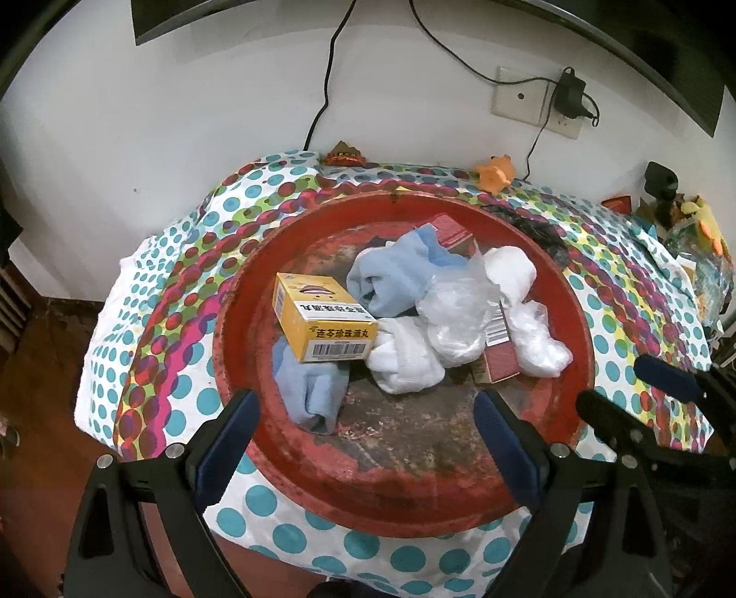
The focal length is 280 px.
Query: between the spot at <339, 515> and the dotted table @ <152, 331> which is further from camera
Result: Farther: the dotted table @ <152, 331>
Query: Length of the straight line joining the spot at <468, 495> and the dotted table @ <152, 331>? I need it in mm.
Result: Roughly 333 millimetres.
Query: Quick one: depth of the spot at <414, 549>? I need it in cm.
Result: I'd say 14.4 centimetres.
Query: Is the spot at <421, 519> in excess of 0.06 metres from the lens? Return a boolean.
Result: true
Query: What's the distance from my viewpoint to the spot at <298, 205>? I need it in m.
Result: About 0.347 metres.
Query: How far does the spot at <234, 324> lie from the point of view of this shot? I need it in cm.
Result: 22.0 centimetres from the camera.
